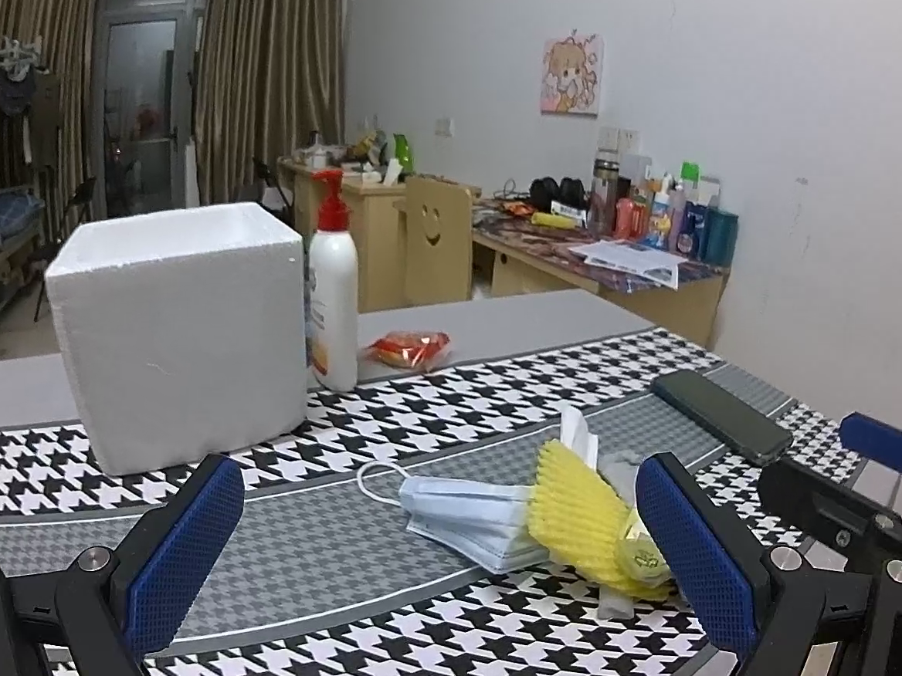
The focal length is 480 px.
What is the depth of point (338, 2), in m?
3.23
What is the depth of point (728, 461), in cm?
35.3
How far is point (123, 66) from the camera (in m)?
2.73
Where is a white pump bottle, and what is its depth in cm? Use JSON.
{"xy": [333, 291], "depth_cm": 39.4}
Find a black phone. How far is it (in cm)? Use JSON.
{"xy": [721, 414], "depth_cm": 40.4}
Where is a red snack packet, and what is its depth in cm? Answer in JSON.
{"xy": [408, 349], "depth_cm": 48.1}
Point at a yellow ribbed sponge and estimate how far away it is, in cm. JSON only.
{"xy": [571, 511], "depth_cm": 22.6}
